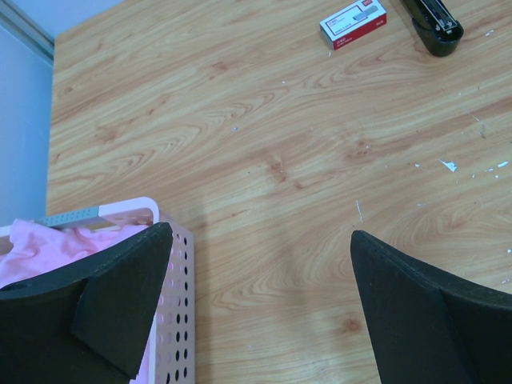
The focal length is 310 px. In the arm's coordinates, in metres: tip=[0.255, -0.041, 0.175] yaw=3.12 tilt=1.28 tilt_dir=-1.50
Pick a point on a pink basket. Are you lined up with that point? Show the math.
Pink basket: pixel (182, 292)
Where the gripper would land if it went straight down: (313, 279)
Error right in the picture ≈ -0.120 m
Error up in the picture ≈ -0.014 m
Picture right, in the arm's axes = (cos(yaw), sin(yaw)) = (cos(3.12), sin(3.12)) = (-1.000, 0.022)
Picture up, in the arm's axes = (-sin(yaw), cos(yaw)) = (-0.022, -1.000)
Move = error right · picture right + error up · picture up = -0.120 · (-1.000, 0.022) + (-0.014) · (-0.022, -1.000) = (0.120, 0.011) m
Target = tip + move = (0.255, -0.041) + (0.120, 0.011) = (0.375, -0.030) m
Length of the move = √(0.120² + 0.011²) = 0.121 m
Lined up (within 0.02 m)? 0.121 ≥ 0.02, so no
